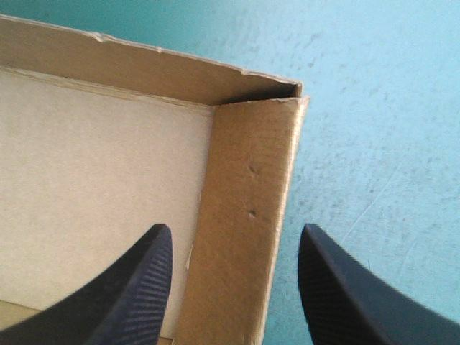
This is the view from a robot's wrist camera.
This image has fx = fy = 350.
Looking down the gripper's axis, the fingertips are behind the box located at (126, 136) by 15.5 cm.
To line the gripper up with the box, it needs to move 8.0 cm left.
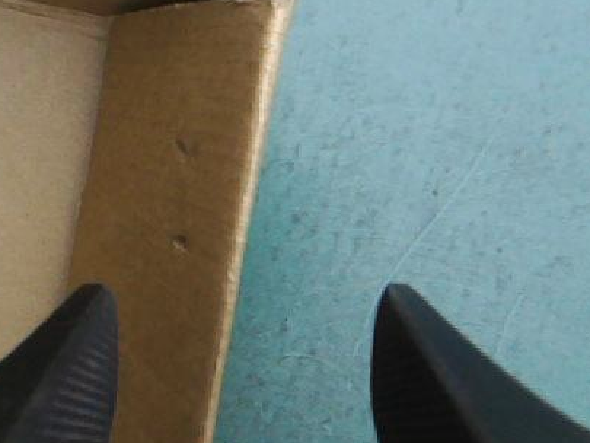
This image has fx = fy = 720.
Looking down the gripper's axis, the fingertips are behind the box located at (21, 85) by 14.5 cm.
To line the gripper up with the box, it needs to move 7.8 cm left.
